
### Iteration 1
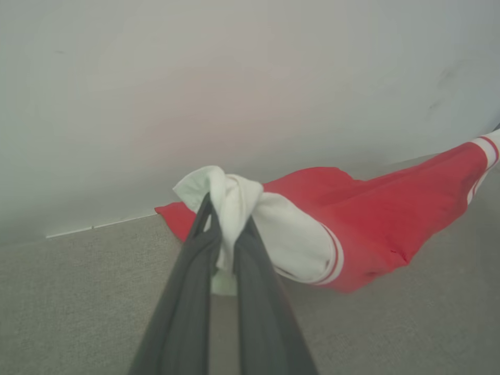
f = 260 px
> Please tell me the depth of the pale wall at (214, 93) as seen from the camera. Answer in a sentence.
From where the picture was taken, the pale wall at (214, 93) is about 40.7 cm away.
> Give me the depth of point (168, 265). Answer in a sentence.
Measured from the camera, point (168, 265) is 28.9 cm away.
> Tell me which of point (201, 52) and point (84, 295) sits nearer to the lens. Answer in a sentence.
Of the two, point (201, 52) and point (84, 295), the one nearest the camera is point (84, 295).

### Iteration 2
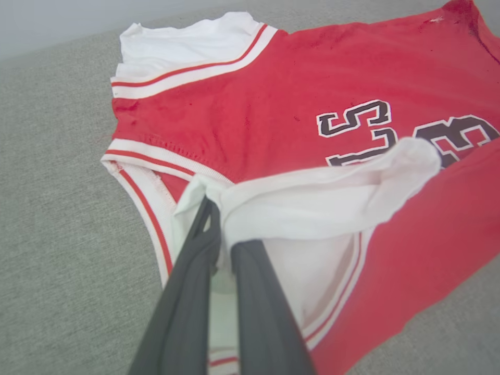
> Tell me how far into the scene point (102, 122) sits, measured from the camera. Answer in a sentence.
From the viewpoint of this photo, point (102, 122) is 20.1 cm away.
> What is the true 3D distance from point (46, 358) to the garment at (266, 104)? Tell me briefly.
Straight-line distance, point (46, 358) to the garment at (266, 104): 22.4 cm.
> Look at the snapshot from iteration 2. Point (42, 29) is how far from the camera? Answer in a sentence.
The camera's distance to point (42, 29) comes out to 32.6 cm.
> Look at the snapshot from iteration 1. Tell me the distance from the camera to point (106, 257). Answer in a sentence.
Looking through the camera, point (106, 257) is about 28.7 cm away.

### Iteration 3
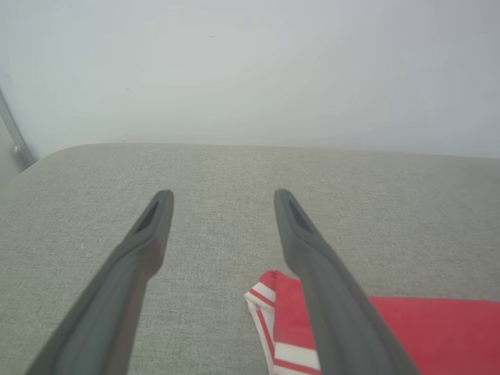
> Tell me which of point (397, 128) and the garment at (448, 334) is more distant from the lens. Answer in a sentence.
For point (397, 128) versus the garment at (448, 334), the deeper object is point (397, 128).
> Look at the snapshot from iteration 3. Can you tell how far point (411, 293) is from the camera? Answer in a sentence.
The distance from the camera to point (411, 293) is 23.3 cm.
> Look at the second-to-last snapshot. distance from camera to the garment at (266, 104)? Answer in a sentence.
The garment at (266, 104) is at a depth of 21.5 cm.
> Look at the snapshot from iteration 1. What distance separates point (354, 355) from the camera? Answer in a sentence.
From the look of it, point (354, 355) is 24.6 cm from the camera.
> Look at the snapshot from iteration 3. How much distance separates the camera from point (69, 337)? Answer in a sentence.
From where the picture was taken, point (69, 337) is about 5.4 cm away.
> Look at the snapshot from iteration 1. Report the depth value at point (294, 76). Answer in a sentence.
From the lens, point (294, 76) is about 43.4 cm away.
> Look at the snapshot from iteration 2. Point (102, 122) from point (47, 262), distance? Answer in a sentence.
In the real scene, point (102, 122) and point (47, 262) are separated by 11.4 cm, point to point.
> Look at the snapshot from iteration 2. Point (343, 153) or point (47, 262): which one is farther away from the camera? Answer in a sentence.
Measured from the camera, the farther of point (343, 153) and point (47, 262) is point (343, 153).
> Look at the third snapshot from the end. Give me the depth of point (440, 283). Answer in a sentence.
Point (440, 283) has a depth from the camera of 32.1 cm.
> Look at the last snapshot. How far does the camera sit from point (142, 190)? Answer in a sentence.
The depth at point (142, 190) is 33.3 cm.
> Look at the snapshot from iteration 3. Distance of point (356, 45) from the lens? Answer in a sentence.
From the look of it, point (356, 45) is 53.5 cm from the camera.
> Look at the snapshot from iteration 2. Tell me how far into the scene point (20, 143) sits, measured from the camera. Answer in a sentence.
Point (20, 143) has a depth from the camera of 18.7 cm.
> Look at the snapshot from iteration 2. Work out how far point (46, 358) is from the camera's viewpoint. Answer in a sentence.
Seen from the camera, point (46, 358) lies at a depth of 12.8 cm.
